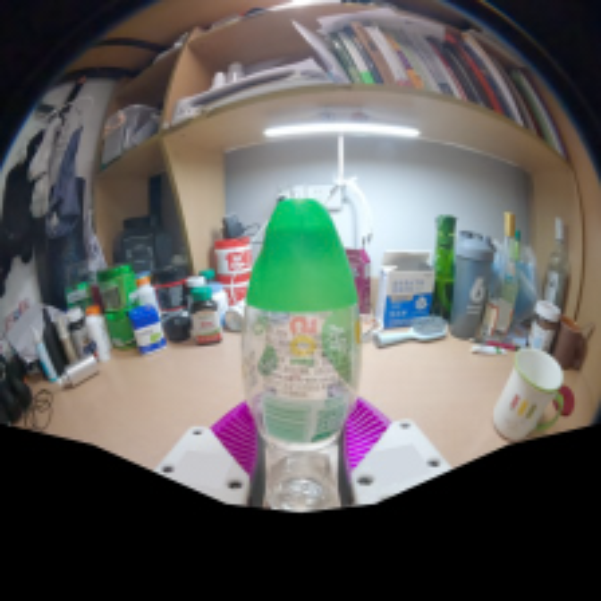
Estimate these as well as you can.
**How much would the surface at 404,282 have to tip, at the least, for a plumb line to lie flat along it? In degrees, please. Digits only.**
3

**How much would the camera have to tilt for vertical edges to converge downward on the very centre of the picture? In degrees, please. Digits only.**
71

